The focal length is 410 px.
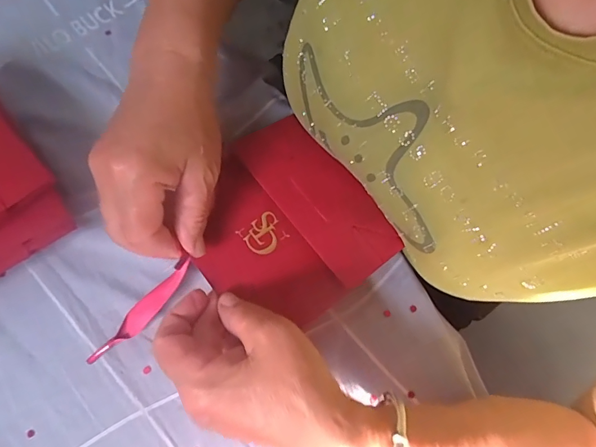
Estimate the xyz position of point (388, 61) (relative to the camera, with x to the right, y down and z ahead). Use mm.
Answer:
(53, -95, 243)

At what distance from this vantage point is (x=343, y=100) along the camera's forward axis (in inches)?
10.68

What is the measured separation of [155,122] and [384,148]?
0.468 ft

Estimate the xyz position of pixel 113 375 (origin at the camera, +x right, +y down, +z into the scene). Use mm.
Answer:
(-134, 110, 301)

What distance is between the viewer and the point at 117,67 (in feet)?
1.19

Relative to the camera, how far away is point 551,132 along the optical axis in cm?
19.9

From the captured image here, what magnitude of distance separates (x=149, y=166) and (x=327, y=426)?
0.16 metres

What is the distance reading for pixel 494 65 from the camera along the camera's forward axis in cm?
20.3

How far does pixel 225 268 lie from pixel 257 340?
0.08 m

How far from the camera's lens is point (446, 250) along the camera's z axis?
26.3 cm

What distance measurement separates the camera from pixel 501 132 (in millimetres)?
217

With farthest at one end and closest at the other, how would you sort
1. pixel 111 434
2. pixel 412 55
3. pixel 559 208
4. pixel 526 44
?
pixel 111 434, pixel 412 55, pixel 559 208, pixel 526 44

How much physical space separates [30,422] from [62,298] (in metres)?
0.09

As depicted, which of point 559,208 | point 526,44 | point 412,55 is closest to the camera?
point 526,44

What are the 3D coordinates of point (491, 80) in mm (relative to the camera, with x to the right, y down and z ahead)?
(97, -71, 207)

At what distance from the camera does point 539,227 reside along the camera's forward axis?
219 millimetres

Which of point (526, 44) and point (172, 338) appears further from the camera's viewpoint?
point (172, 338)

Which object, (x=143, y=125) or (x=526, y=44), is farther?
(x=143, y=125)

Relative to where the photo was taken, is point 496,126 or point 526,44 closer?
point 526,44

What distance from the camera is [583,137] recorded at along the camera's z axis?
0.19 meters

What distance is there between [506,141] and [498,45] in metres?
0.05

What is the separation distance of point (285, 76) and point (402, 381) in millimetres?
236

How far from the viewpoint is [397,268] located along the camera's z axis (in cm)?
31.4
